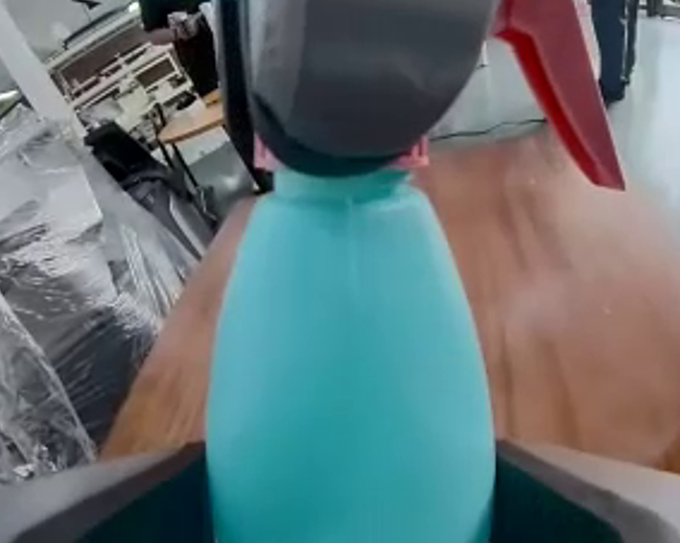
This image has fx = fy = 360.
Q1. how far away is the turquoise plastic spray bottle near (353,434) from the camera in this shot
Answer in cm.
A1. Approximately 5.6 centimeters

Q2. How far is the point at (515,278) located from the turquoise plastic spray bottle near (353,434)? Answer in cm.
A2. Approximately 30.0 centimeters

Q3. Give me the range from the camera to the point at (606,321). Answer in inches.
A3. Approximately 9.7 inches

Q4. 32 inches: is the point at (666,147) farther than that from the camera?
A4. Yes

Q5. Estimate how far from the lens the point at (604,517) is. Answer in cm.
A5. Approximately 4.1 centimeters

